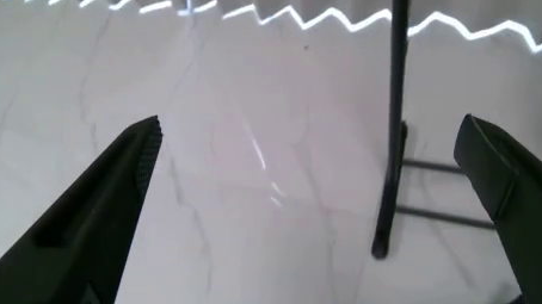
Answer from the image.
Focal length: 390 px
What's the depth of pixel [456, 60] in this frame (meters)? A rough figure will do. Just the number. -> 1.2
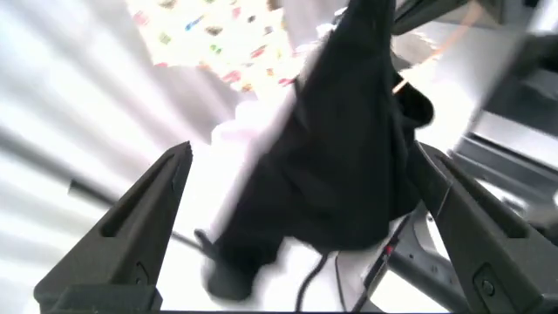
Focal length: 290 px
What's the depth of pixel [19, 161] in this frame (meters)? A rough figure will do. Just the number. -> 1.0
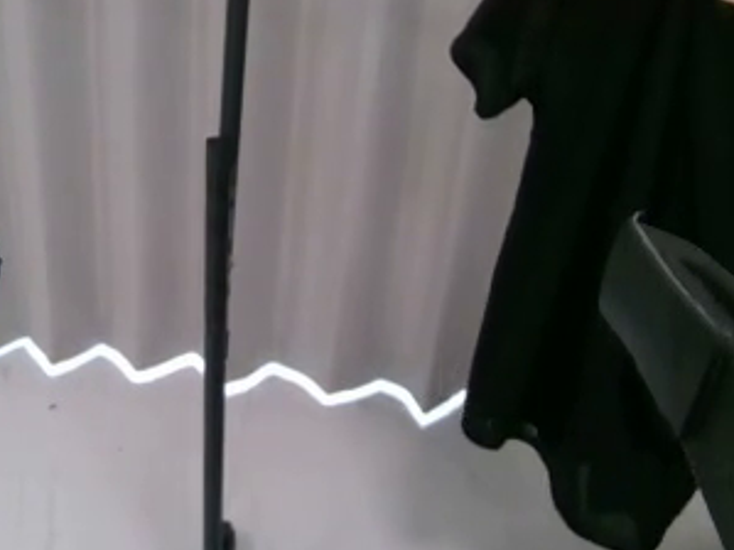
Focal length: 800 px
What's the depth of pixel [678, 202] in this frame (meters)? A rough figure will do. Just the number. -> 0.8
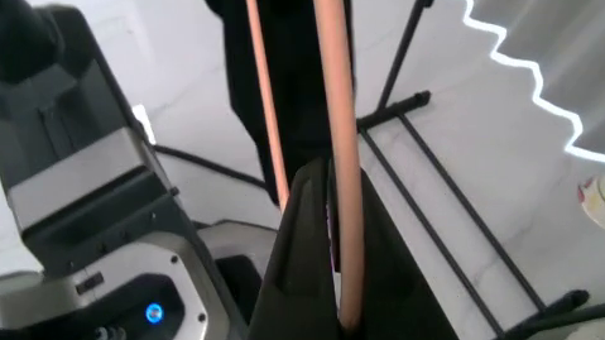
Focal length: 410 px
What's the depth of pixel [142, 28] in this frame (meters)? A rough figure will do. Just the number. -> 1.4
